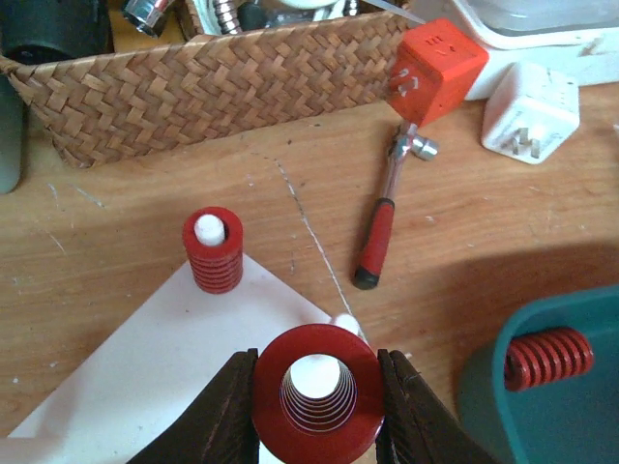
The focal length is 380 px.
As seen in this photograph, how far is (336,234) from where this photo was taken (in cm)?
27.4

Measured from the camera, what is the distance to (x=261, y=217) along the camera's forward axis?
27.3 centimetres

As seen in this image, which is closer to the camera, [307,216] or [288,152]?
[307,216]

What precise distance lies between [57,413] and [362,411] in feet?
0.590

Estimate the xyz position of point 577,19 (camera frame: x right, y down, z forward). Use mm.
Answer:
(209, -173, 297)

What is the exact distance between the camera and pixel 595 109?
389 mm

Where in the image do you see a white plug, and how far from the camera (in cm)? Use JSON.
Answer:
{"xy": [532, 121], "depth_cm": 29.8}

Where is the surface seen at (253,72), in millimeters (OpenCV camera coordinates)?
(-42, -110, 251)

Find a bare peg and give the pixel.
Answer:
(345,324)

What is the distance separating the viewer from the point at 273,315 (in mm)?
224

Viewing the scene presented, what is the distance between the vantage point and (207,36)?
0.723 ft

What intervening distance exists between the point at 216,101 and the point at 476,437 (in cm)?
25.9

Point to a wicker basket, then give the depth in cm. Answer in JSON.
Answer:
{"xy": [222, 77], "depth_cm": 24.4}

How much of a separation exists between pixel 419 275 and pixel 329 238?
0.227ft

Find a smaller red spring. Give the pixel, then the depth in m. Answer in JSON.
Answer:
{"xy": [213, 249], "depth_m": 0.186}

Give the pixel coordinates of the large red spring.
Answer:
(314, 391)

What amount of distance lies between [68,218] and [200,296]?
0.367 ft

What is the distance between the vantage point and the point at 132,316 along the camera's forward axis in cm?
21.2

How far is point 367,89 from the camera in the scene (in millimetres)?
304

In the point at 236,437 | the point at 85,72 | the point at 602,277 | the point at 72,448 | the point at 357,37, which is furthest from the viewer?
the point at 602,277

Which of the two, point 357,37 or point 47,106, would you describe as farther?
point 357,37

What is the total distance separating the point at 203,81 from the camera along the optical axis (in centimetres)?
24.0

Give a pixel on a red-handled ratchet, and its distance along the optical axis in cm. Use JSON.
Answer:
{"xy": [387, 217], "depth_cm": 26.3}
